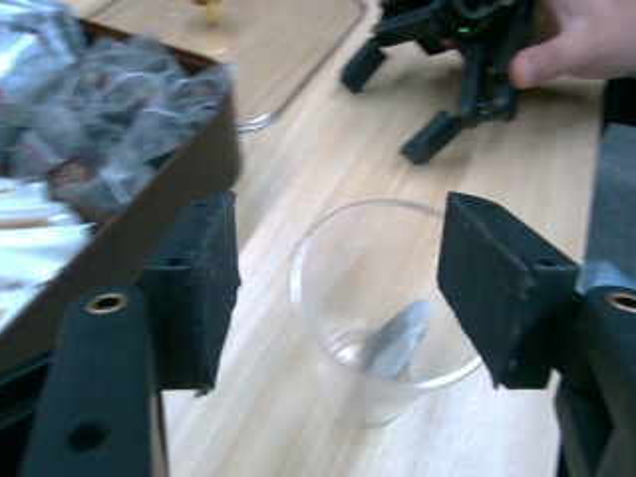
Q1. How much is the distance from the spot at <458, 418> to the spot at <112, 189>?
A. 8 inches B. 5 inches
A1. A

Q2. Do you think the spot at <291, 140> or the spot at <96, 267> is closer to the camera?
A. the spot at <96, 267> B. the spot at <291, 140>
A2. A

Q3. Please tell me the depth of the spot at <112, 189> as seen from the camera.
A. 8 inches B. 18 inches C. 4 inches
A3. A

Q4. Tell which is farther away: the spot at <328, 436> or the spot at <295, 177>.
A. the spot at <328, 436> B. the spot at <295, 177>
A4. B

Q5. The box at <158, 213> to the cup at <382, 303>, how far?
A. 5 inches B. 2 inches
A5. A

